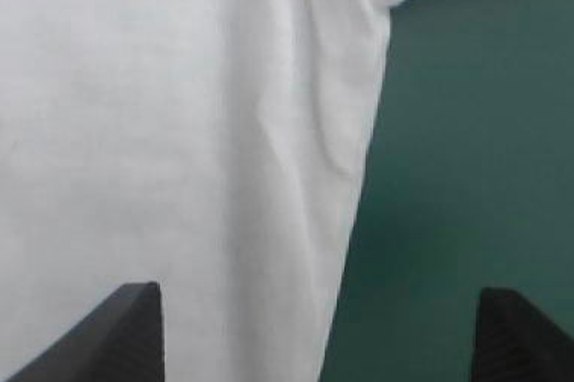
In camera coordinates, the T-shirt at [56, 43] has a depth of 18.4 centimetres.
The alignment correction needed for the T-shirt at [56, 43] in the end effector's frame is 6.4 centimetres left and 3.1 centimetres up.
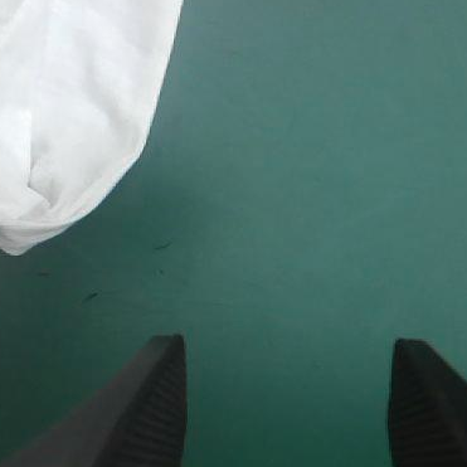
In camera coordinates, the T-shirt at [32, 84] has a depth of 22.4 centimetres.
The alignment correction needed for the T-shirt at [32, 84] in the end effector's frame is 9.1 centimetres left and 3.9 centimetres up.
